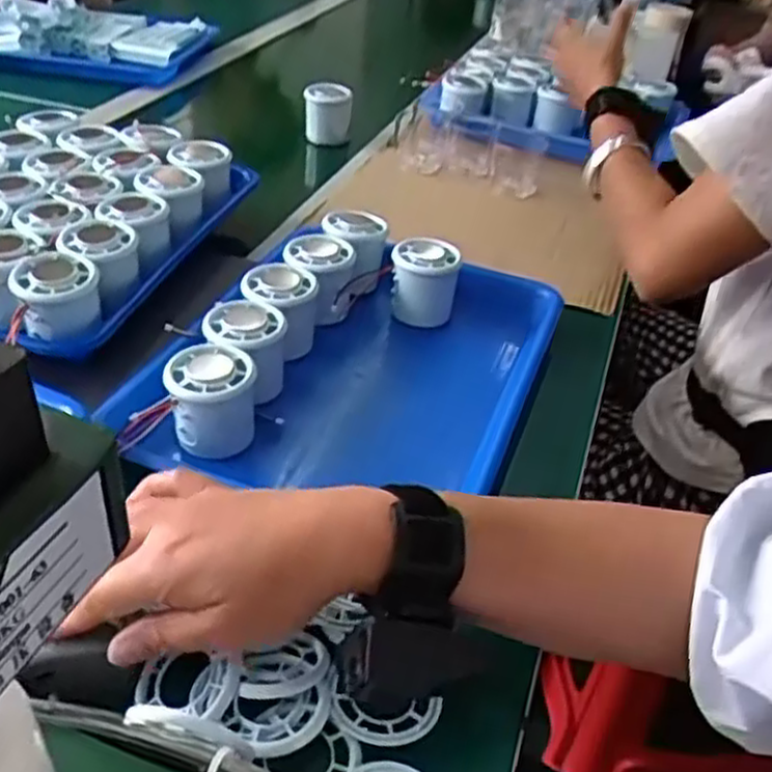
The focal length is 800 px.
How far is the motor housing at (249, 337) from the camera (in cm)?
55.1
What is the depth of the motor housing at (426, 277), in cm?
63.7
